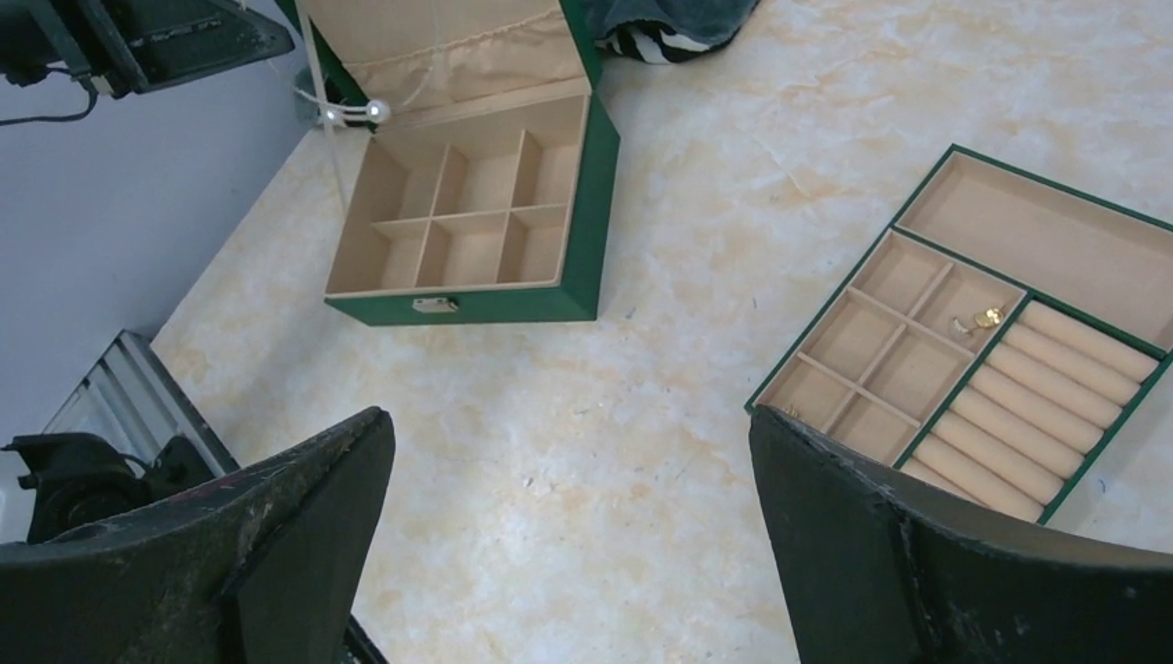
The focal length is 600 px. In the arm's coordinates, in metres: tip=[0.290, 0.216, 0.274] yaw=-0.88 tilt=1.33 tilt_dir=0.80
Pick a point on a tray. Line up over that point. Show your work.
Tray: pixel (1051, 228)
Spot straight below the gripper: (735, 535)
Error right in the image ~ 0.209 m
Error up in the image ~ 0.166 m
Image right, in the arm's axes = (cos(yaw), sin(yaw)) = (cos(-0.88), sin(-0.88)) = (0.637, -0.771)
Image up, in the arm's axes = (-sin(yaw), cos(yaw)) = (0.771, 0.637)
Move = error right * image right + error up * image up = 0.209 * (0.637, -0.771) + 0.166 * (0.771, 0.637) = (0.261, -0.055) m
Target = tip + move = (0.290, 0.216) + (0.261, -0.055) = (0.551, 0.161) m
Distance to move = sqrt(0.261**2 + (-0.055)**2) = 0.267 m
Already lined up (within 0.02 m)? 0.267 >= 0.02, so no
